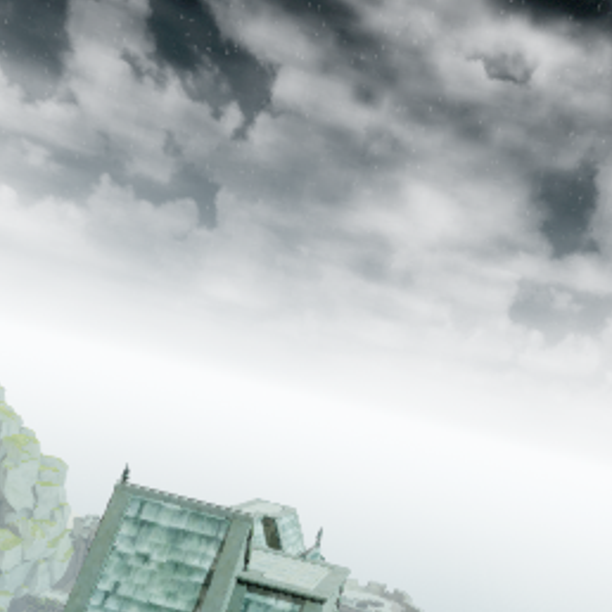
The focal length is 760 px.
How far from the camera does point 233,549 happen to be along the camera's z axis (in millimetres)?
28000

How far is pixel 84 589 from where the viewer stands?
27638 millimetres

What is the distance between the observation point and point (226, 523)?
28.7 meters

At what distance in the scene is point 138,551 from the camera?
28.5 m

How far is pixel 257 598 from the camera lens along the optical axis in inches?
1113

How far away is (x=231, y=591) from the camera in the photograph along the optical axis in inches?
1108

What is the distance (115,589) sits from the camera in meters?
27.7

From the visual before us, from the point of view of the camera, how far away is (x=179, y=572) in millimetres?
27838

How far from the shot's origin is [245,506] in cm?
5356
